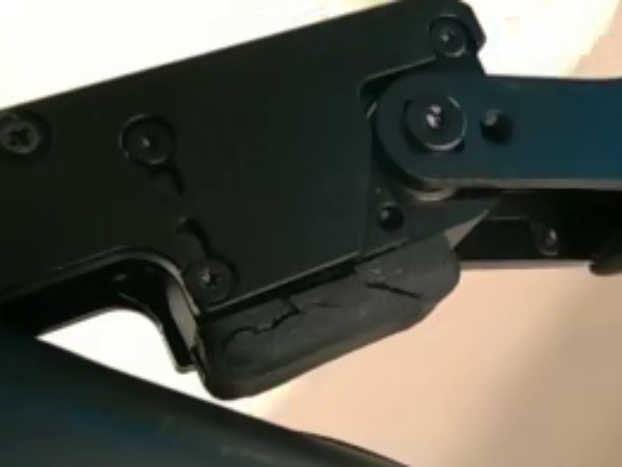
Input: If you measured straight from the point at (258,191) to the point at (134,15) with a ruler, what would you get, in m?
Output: Roughly 0.301 metres.
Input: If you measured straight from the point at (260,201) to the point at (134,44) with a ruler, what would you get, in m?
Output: Roughly 0.307 metres.
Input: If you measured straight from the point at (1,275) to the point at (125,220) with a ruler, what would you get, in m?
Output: Roughly 0.010 metres.
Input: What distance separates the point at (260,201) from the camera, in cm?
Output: Roughly 8.2 centimetres.
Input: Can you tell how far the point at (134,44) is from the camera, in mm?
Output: Roughly 375 millimetres.
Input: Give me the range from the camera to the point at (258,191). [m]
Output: Roughly 0.083 metres.
